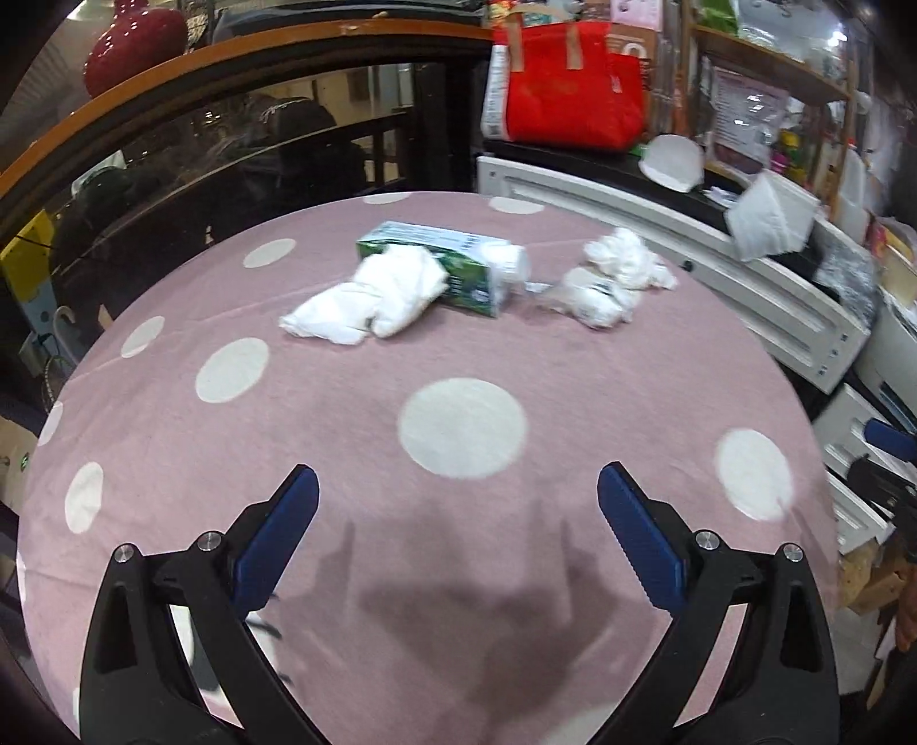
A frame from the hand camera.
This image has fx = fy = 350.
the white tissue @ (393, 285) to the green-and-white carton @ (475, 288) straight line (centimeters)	5.7
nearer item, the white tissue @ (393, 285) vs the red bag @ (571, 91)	white tissue
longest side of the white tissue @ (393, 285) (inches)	3.8
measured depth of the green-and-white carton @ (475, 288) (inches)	9.5
